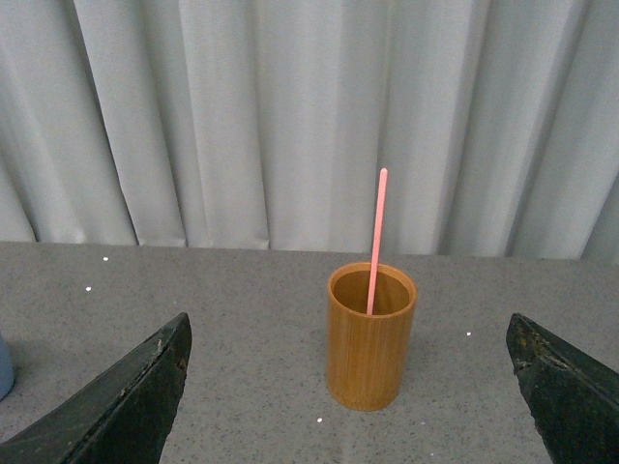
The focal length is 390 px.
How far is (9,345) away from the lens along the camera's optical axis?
465 millimetres

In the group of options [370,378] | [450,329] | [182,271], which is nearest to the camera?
[370,378]

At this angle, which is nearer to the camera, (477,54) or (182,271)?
(477,54)

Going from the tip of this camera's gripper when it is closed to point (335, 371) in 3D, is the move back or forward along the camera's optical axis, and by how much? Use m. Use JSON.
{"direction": "forward", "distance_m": 0.285}

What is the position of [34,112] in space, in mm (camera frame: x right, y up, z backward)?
(-391, 177, -541)

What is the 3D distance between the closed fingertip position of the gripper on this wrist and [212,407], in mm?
347

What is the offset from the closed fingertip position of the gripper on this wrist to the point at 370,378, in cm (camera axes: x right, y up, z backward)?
(5.0, -11.2, -26.3)

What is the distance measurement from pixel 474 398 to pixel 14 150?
74.1 cm

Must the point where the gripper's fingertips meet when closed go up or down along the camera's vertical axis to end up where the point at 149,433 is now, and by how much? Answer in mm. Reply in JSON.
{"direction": "down", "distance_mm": 19}

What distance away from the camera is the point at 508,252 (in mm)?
653

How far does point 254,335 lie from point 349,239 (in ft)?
0.768

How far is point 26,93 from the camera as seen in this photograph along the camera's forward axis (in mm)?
527

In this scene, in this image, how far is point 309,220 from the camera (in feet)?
2.046

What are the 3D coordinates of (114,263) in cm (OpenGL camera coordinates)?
(-31.0, -4.2, -60.9)

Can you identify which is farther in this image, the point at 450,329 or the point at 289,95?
the point at 289,95

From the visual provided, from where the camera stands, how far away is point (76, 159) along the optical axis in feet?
1.881

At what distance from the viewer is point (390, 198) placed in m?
0.628

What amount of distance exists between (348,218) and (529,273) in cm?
29.3

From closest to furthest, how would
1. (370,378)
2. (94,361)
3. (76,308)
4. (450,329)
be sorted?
(370,378) < (94,361) < (450,329) < (76,308)

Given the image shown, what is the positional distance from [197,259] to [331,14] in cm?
39.9

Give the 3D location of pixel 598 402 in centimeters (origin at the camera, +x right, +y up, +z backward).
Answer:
(5.4, -3.1, -7.2)

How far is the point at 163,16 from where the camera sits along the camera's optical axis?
49.5 centimetres

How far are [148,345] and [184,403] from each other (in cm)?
35.9

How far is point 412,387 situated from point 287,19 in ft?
1.526

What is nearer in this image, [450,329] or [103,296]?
[450,329]

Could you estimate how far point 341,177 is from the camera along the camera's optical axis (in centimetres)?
57.0

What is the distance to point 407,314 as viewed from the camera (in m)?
0.333
